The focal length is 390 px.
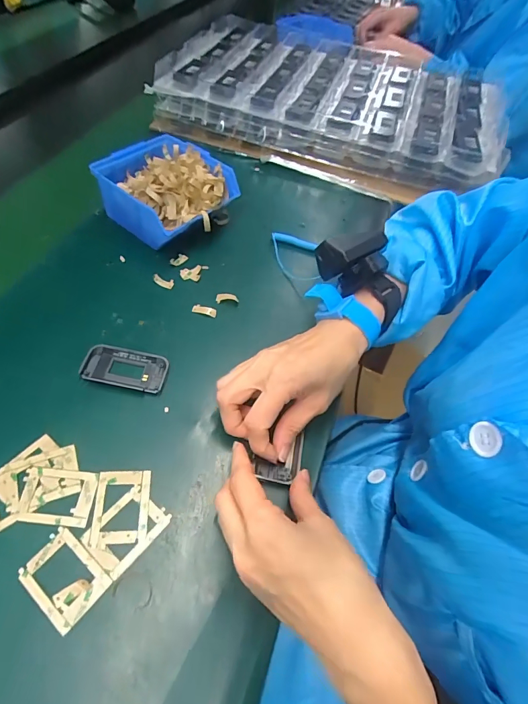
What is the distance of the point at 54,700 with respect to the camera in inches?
8.46

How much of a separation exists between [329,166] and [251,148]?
12.3cm

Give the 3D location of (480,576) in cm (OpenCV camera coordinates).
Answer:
(11.2, 11.8, 21.4)

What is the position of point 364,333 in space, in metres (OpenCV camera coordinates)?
(0.082, -0.015, 0.332)

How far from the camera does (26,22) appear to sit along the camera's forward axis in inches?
38.59

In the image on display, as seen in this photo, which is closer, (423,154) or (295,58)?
(423,154)

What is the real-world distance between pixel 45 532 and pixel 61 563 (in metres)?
0.025

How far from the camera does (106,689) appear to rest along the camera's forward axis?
8.80 inches

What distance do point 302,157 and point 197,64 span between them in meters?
0.235

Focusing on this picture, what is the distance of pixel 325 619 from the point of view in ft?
0.700

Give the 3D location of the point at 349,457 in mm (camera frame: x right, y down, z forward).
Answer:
(101, 127, 479)

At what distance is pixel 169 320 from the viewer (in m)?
0.394

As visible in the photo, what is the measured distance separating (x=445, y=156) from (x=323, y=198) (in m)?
0.165

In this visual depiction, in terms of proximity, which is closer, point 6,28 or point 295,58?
point 295,58

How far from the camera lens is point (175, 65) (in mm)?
638

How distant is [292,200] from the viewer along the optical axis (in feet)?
1.862

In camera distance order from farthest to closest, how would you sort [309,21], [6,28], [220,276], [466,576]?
[6,28], [309,21], [220,276], [466,576]

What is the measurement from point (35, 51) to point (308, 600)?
1444 millimetres

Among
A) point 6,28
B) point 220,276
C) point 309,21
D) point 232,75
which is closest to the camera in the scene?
point 220,276

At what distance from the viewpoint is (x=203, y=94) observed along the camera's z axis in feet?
1.899

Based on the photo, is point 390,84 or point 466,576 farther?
point 390,84

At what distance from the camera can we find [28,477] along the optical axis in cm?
28.3

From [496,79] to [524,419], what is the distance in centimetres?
76.9
